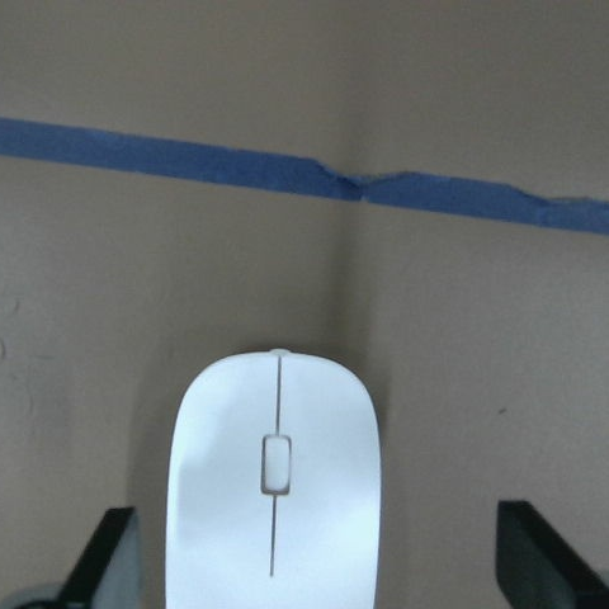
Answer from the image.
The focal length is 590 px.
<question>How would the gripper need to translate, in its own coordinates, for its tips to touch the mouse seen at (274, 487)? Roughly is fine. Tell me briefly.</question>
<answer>Roughly 11 millimetres to the left, 7 millimetres up and 2 millimetres forward.</answer>
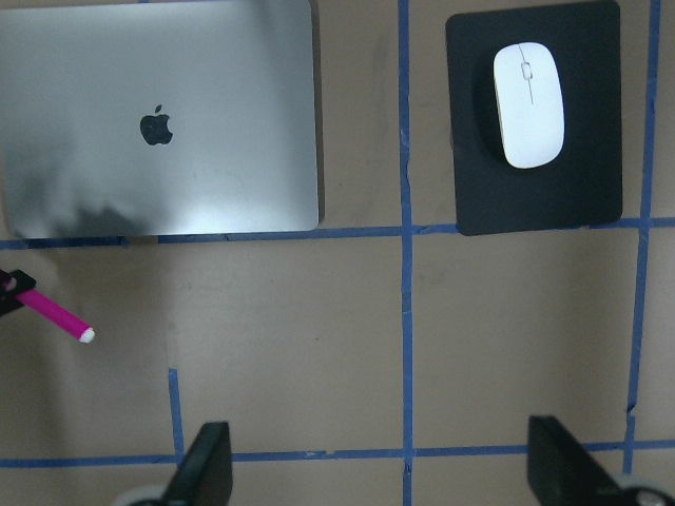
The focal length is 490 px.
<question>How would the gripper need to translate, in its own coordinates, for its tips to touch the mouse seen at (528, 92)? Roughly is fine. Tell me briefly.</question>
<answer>Roughly 159 millimetres to the right, 172 millimetres up and 308 millimetres forward.</answer>
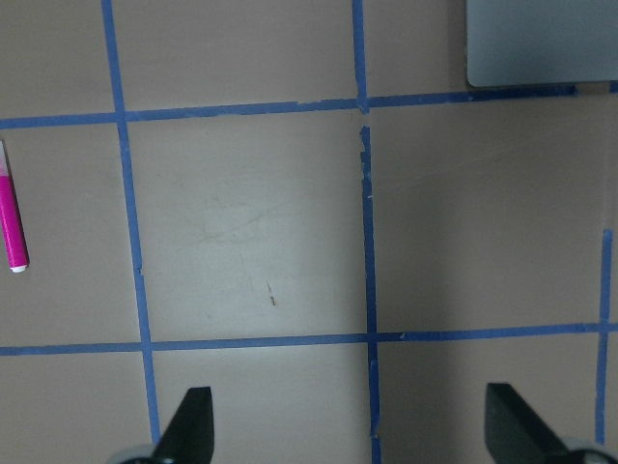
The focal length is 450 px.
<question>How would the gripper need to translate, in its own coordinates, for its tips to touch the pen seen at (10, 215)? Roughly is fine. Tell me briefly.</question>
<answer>Roughly 321 millimetres to the left, 43 millimetres up and 298 millimetres forward.</answer>
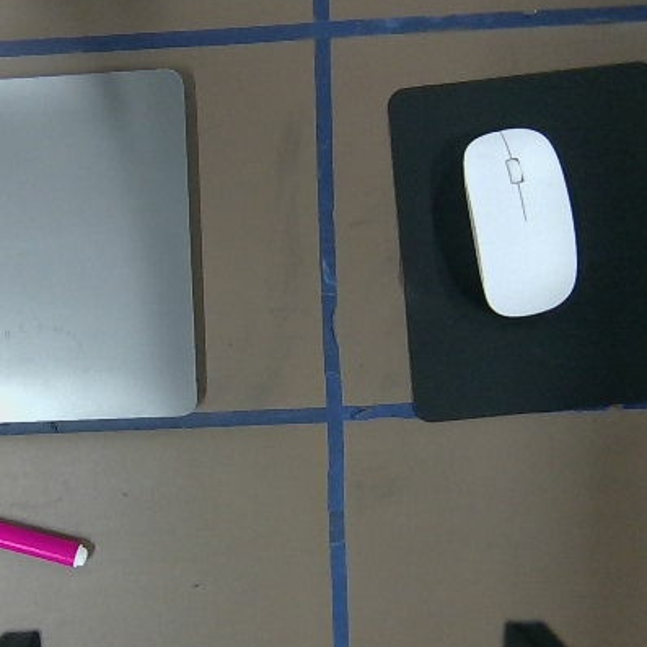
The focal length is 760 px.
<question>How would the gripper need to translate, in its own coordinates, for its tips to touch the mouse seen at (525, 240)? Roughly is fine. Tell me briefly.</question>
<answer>Roughly 173 millimetres to the right, 102 millimetres up and 303 millimetres forward.</answer>
